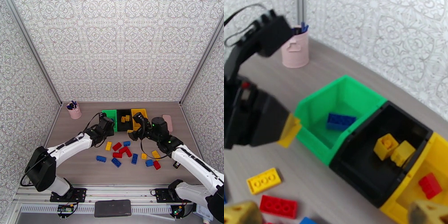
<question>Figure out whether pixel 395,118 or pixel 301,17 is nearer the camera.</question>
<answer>Pixel 395,118</answer>
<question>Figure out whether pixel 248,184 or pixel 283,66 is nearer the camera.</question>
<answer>Pixel 248,184</answer>
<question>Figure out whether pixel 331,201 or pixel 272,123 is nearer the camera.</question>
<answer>Pixel 272,123</answer>
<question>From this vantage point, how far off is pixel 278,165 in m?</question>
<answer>0.357 m</answer>
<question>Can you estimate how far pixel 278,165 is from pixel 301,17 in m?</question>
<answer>0.661 m</answer>
